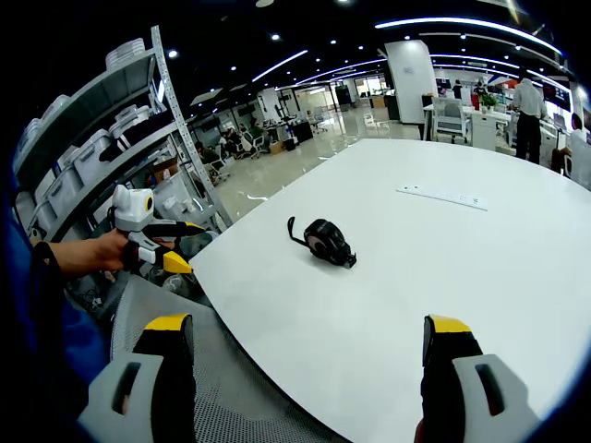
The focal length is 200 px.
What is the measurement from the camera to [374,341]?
0.25m

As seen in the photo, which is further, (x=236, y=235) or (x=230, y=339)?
(x=236, y=235)

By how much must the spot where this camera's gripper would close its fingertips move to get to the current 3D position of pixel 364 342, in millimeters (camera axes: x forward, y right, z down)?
(124, 88, 115)

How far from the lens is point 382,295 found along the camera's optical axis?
306 mm

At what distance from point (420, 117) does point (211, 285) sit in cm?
560.8

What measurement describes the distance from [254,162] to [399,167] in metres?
4.72

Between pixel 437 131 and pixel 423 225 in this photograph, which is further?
pixel 437 131

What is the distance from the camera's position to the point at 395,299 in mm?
291

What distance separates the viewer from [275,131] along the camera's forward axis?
5080mm

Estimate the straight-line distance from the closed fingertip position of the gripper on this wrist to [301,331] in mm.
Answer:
208

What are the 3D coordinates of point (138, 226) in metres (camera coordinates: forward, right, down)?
(0.240, -0.272, 0.000)

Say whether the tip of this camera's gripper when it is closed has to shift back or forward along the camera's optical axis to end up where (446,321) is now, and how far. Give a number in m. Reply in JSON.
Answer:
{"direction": "back", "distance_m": 0.051}

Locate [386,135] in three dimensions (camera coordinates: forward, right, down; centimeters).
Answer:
(387.4, 189.5, -208.9)

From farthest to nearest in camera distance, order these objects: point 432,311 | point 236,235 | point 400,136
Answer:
point 400,136 > point 236,235 > point 432,311

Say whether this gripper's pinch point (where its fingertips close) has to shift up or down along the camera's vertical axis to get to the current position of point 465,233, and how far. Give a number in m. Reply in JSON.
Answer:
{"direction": "up", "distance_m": 0.045}

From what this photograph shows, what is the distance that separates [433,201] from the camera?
0.46 meters

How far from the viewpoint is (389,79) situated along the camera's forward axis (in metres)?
4.13

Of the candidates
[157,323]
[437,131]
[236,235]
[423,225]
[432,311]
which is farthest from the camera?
[437,131]

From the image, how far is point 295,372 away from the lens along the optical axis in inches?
9.45

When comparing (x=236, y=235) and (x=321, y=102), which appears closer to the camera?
(x=236, y=235)

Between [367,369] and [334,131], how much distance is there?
5743 mm

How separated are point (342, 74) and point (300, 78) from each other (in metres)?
1.43

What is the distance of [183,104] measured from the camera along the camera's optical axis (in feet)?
14.06

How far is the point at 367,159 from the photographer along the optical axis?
2.713ft

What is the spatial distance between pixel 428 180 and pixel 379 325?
0.51 m

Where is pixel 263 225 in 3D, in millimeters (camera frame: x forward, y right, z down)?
(615, -127, -2)

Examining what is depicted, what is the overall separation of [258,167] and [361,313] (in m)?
4.54
